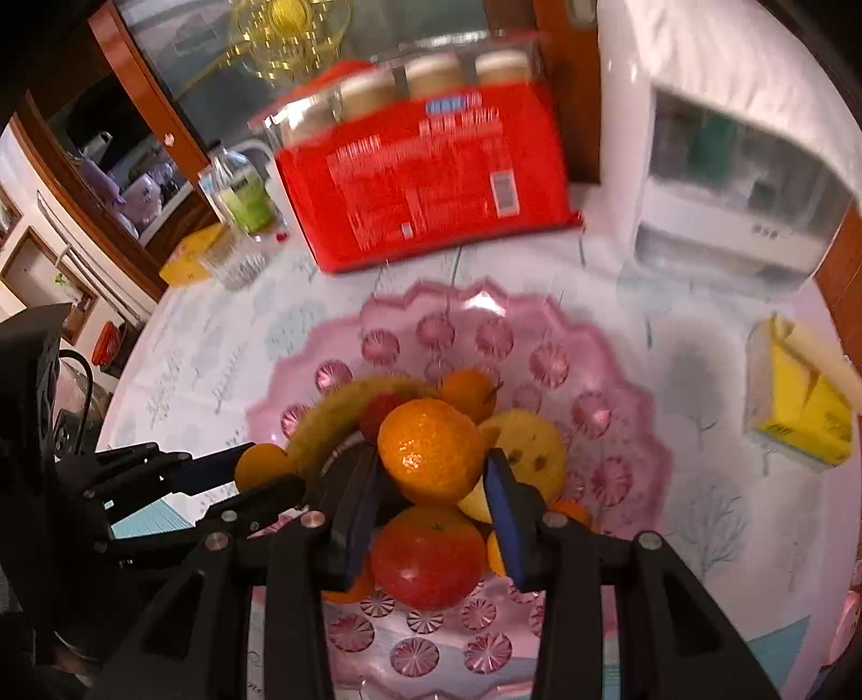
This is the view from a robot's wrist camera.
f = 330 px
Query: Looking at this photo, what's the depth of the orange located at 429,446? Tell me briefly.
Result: Roughly 10.4 cm.
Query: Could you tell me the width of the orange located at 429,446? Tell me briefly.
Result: Somewhere near 3.4 cm.
